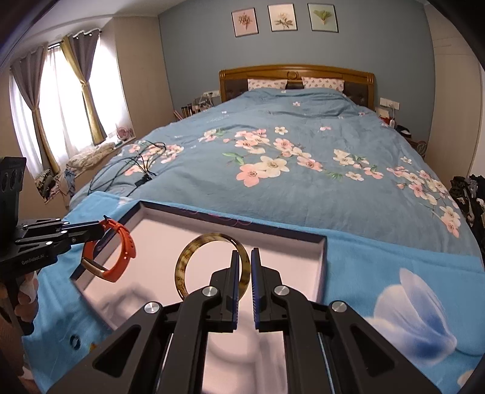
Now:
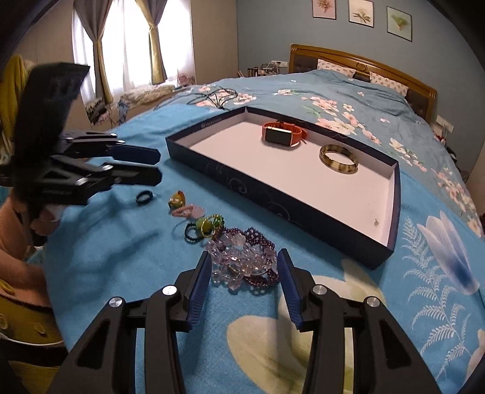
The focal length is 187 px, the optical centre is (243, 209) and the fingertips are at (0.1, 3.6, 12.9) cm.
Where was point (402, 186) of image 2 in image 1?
[341, 268]
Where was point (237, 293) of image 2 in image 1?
out of view
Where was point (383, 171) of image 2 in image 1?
[311, 251]
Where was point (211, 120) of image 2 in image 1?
[105, 238]
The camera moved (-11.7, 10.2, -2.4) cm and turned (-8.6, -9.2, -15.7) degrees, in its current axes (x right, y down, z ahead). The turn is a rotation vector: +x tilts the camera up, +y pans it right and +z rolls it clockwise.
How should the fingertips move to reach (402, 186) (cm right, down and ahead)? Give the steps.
In image 1: (341, 268)
Lens distortion: too large to triangulate
Estimated depth ≈ 20.4 cm
Right of the camera ≈ 24.2 cm
Down from the camera ≈ -3.6 cm
From the fingertips = (right, down, depth) − fingertips = (24.2, -3.6, 20.4) − (0.1, 3.6, 12.9) = (24.1, -7.2, 7.5) cm
Between the fingers? no
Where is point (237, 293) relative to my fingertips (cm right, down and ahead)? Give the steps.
In image 1: out of view, so can't triangulate
Estimated depth ≈ 12.8 cm
Right of the camera ≈ -0.5 cm
Down from the camera ≈ 6.2 cm
From the fingertips = (right, down, depth) − fingertips = (-0.5, 6.2, 12.8) − (0.1, 3.6, 12.9) = (-0.6, 2.6, -0.1) cm
Between the fingers? no
